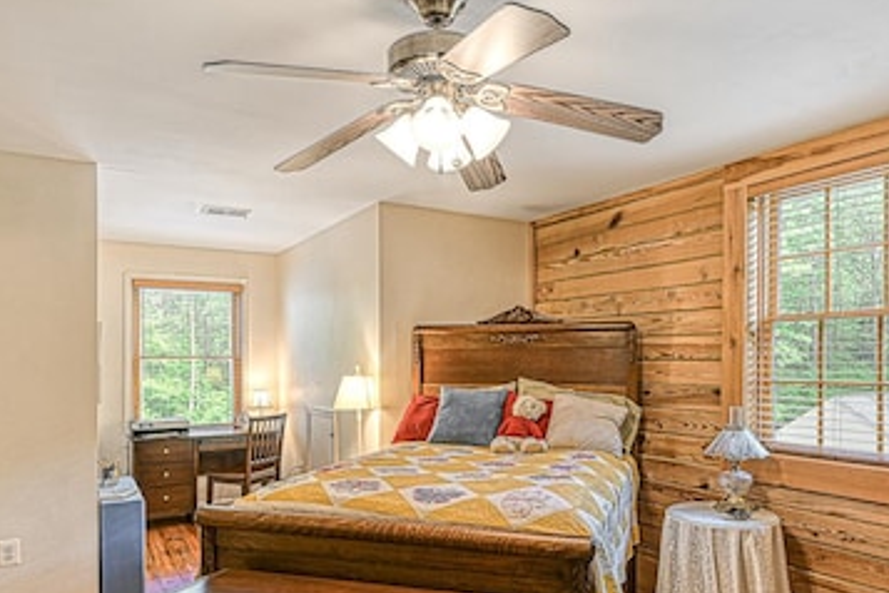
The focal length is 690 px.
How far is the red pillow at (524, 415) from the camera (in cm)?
379.5
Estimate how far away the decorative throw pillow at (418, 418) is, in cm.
414.3
